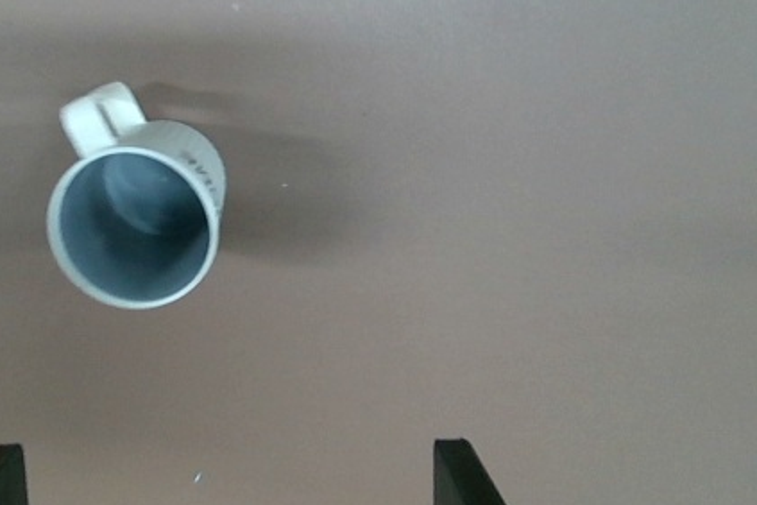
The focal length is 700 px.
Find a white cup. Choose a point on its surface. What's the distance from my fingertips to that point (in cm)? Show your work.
Where the fingertips would meet: at (232, 452), depth ≈ 16.4 cm
White cup: at (136, 206), depth ≈ 43.2 cm
Forward = object depth − fingertip depth = 43.2 − 16.4 = 26.8 cm
Right of the fingertips ≈ -7.7 cm
Down from the fingertips ≈ -5.5 cm
Total distance = √(forward² + right² + down²) = √(26.8² + (-7.7)² + (-5.5)²) = 28.4 cm
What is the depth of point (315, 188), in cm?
42.9
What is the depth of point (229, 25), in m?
0.401
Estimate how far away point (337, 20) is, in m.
0.399
